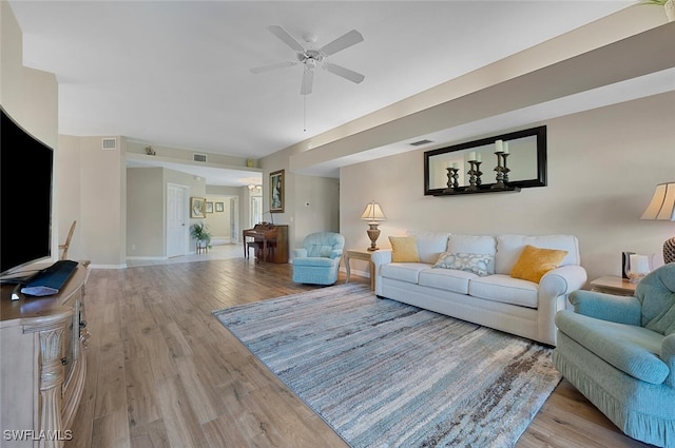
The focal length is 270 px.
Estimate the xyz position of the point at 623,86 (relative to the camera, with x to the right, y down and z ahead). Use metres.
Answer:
(2.41, -1.15, 2.25)

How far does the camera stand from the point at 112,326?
2.80 meters

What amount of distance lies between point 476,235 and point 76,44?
504cm

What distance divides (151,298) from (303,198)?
3.69 m

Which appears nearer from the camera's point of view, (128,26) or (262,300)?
(128,26)

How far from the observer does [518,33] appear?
2678 millimetres

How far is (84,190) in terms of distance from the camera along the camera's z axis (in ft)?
19.0

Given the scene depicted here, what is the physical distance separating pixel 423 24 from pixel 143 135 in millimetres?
5976

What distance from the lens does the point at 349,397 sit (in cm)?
171

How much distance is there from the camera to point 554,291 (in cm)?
225

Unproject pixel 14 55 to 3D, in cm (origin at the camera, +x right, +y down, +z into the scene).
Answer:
(-279, -146, 232)

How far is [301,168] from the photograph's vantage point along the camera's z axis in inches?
226

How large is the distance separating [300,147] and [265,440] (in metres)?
5.90

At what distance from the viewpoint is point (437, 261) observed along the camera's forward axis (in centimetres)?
355

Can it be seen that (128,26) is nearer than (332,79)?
Yes

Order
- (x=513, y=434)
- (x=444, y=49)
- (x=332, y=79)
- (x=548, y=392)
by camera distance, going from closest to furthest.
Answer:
(x=513, y=434), (x=548, y=392), (x=444, y=49), (x=332, y=79)

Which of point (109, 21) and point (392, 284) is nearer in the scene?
point (109, 21)

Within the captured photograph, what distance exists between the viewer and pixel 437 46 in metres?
2.85

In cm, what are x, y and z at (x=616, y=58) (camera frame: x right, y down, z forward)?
(224, -133, 216)

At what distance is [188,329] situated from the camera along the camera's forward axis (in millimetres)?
2734

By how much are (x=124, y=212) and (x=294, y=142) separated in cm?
413

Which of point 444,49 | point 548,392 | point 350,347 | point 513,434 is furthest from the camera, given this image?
point 444,49

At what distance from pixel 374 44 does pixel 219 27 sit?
5.01ft
